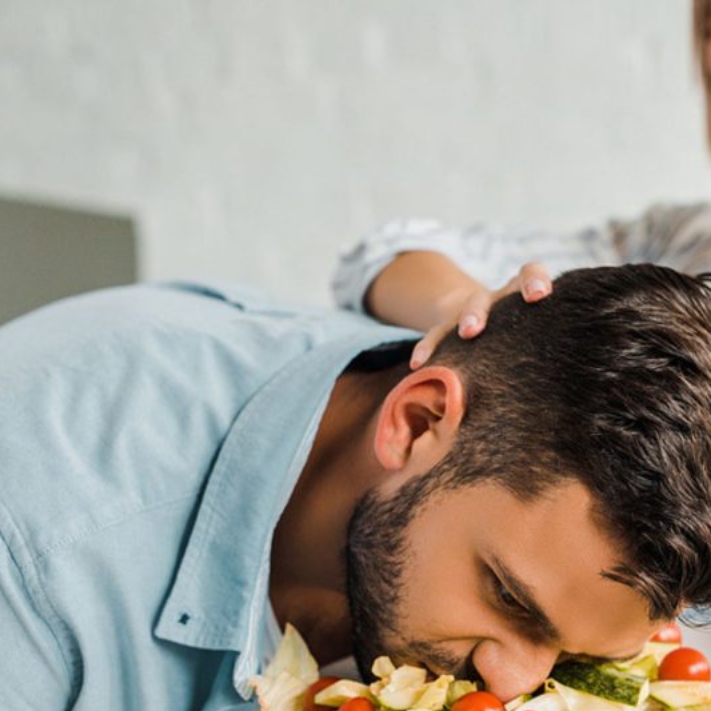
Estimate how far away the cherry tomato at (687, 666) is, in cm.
102.3
